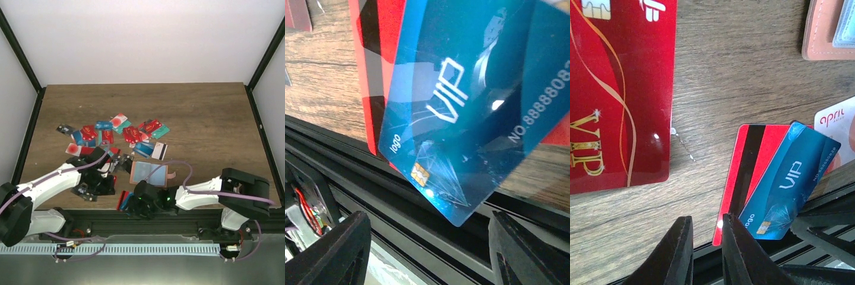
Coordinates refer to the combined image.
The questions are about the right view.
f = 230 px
Do you know how far the fingertips are from the red striped card at 752,160?
About 5.3 cm

Along the hand's own axes, what displacement gets it to the large red VIP card at 597,89?
Left 4.1 cm, then up 5.4 cm, then forward 1.5 cm

Is the gripper more to the left than the blue card at 787,184 is?
Yep

What's the forward offset of the blue card at 787,184 from the fingertips along the tool axis?
About 5.8 cm

